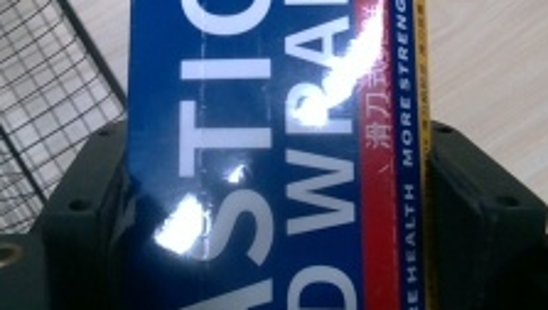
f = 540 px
**Question:** From the camera, how far is the surface at (8,220)?
**Answer:** 325 mm.

**Question:** Where along the depth axis is the surface at (313,35), counting from the camera?
**Answer:** 85 mm.

**Question:** camera to the surface at (72,94) distance pls
**Answer:** 335 mm.

